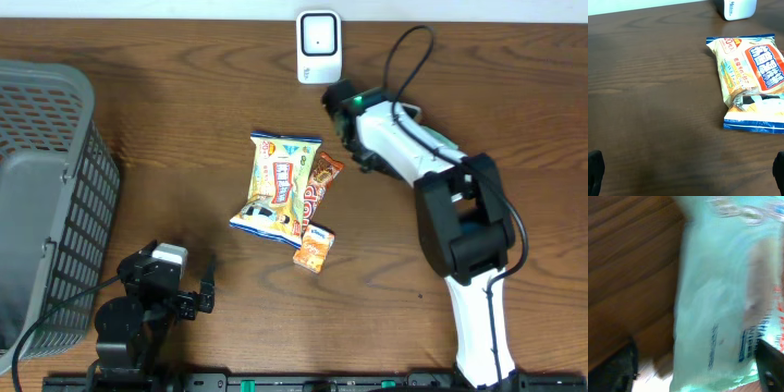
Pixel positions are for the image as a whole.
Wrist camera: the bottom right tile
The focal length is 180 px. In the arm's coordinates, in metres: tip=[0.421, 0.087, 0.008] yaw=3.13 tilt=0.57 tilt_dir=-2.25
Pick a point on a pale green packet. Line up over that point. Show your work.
Pale green packet: at (726, 277)
Going straight down, the gripper lands at: (691, 357)
Gap right in the image ≈ 0.017 m
Gap up in the image ≈ 0.043 m
Image right, in the arm's axes = (cos(yaw), sin(yaw)) = (cos(3.13), sin(3.13)) = (-1.000, 0.012)
Image up, in the arm's axes = (-sin(yaw), cos(yaw)) = (-0.012, -1.000)
Move = gap right × image right + gap up × image up = 0.017 × (-1.000, 0.012) + 0.043 × (-0.012, -1.000) = (-0.018, -0.043) m
Target = tip + move = (0.421, 0.087) + (-0.018, -0.043) = (0.403, 0.044) m
Length of the move = √((-0.018)² + (-0.043)²) = 0.047 m
Lined up already (within 0.02 m)? 0.047 ≥ 0.02, so no
